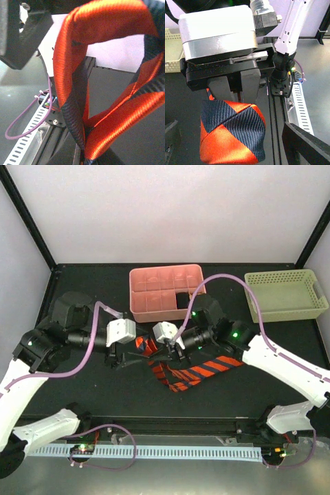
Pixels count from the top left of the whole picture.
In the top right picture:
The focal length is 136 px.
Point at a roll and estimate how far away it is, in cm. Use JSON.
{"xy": [232, 132], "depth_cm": 7.0}
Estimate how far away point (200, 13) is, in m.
0.072
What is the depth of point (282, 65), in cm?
47.2
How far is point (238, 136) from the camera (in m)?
0.070
